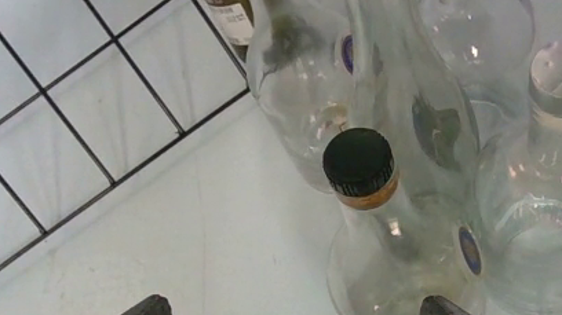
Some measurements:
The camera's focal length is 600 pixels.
Question: width of the black cap at pixel (357, 154)?
A. 13 millimetres B. 55 millimetres C. 27 millimetres
Answer: C

Question: Ranking the black cap at pixel (357, 154) and the small bottle at pixel (405, 257) by distance from the camera, which comes out farther?
A. the black cap B. the small bottle
Answer: B

